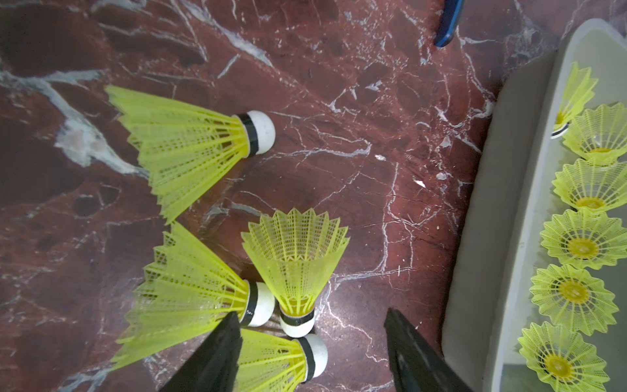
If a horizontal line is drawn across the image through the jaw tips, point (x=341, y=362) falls below it.
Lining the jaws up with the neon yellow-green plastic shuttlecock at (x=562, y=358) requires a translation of 30.2cm right and 19.6cm down.
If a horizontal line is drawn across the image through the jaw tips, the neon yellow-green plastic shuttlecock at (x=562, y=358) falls below it.
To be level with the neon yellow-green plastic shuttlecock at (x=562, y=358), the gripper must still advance 9.0cm.
